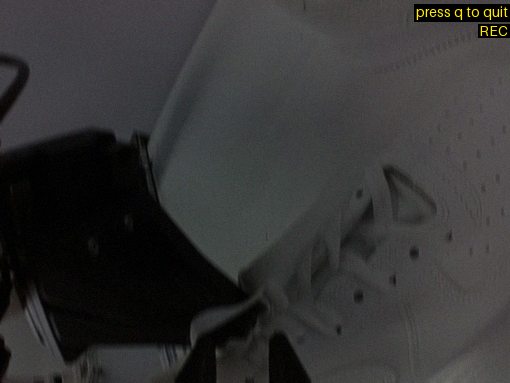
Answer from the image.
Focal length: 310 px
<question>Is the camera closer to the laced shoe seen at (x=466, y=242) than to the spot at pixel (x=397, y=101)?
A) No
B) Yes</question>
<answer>B) Yes</answer>
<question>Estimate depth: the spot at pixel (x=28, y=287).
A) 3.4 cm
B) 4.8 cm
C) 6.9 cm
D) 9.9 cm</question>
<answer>D) 9.9 cm</answer>
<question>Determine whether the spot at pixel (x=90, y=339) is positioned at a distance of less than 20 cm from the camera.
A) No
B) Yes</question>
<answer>B) Yes</answer>
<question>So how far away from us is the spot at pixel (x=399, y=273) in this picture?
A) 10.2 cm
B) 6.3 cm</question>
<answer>A) 10.2 cm</answer>
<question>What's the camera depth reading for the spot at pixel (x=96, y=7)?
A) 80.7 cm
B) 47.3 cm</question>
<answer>B) 47.3 cm</answer>
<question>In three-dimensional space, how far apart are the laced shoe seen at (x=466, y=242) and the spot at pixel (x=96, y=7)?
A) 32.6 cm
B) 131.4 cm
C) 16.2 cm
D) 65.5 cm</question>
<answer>D) 65.5 cm</answer>
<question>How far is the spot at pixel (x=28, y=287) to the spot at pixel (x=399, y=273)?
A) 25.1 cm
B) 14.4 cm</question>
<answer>B) 14.4 cm</answer>
